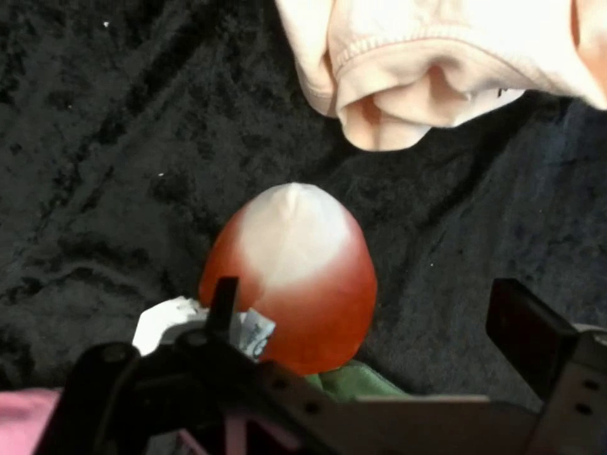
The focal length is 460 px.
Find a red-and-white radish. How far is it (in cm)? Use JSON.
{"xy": [298, 277], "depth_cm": 17.0}
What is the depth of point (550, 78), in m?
0.16
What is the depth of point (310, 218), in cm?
17.7
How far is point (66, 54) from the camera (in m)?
0.20
